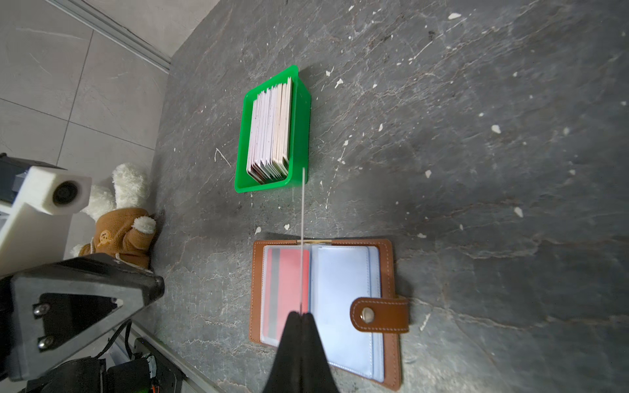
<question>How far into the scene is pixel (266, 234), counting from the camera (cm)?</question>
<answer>I'd estimate 28.6 cm.</answer>
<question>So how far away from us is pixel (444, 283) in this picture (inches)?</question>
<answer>Roughly 6.3 in.</answer>
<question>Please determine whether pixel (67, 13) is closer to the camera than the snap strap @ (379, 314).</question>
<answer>Nope</answer>
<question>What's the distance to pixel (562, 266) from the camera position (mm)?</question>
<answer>Roughly 128 mm.</answer>
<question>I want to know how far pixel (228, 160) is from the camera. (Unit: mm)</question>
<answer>It's roughly 375 mm from the lens.</answer>
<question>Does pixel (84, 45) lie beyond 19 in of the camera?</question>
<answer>Yep</answer>
